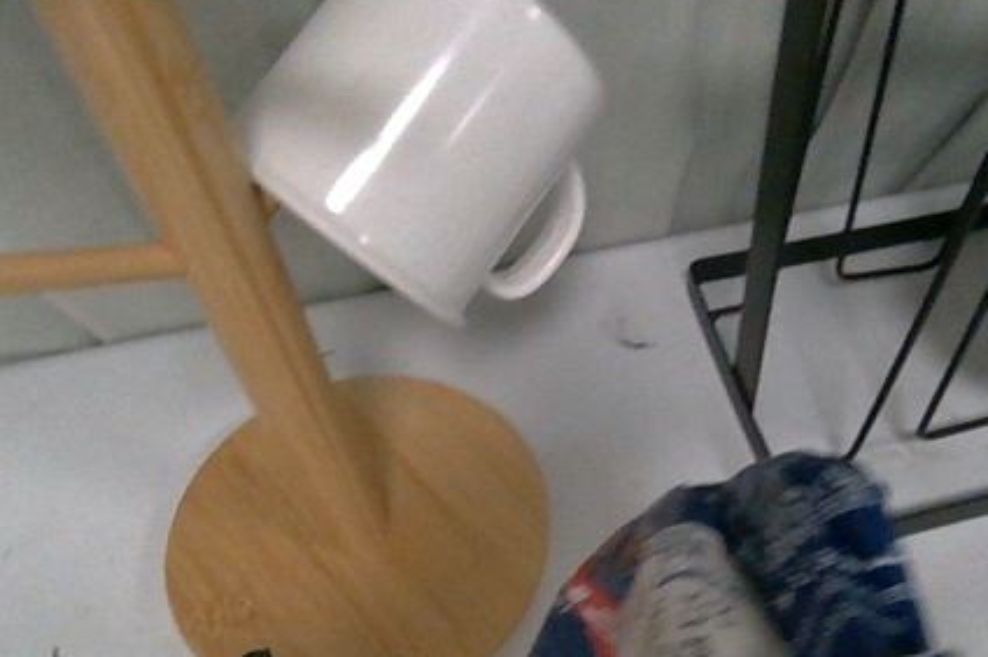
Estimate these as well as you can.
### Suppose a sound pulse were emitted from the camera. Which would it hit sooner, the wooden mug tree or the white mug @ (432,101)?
the white mug

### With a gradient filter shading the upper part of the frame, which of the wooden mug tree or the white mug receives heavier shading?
the white mug

